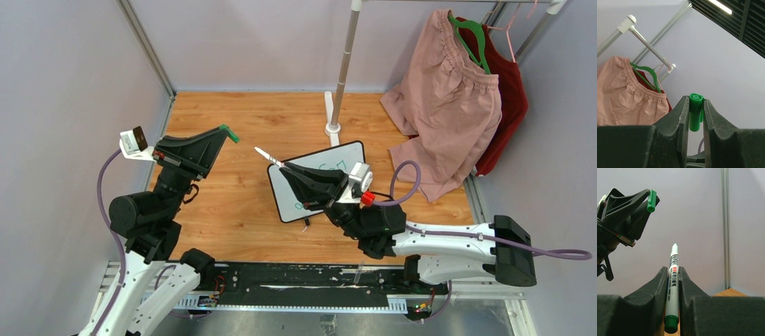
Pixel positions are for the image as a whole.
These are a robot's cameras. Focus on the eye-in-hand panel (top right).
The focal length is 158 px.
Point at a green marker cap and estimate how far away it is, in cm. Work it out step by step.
Pixel: (696, 112)
Opposite edges: (696, 93), (696, 131)
Span in the image = 131 - 93 = 38 px
Physical span ~ 3.6 cm
Depth = focal length * physical span / span in the image = 158 * 3.6 / 38 = 15.0 cm
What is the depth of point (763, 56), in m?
3.308
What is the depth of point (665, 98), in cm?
78.3
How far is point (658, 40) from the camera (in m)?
1.022
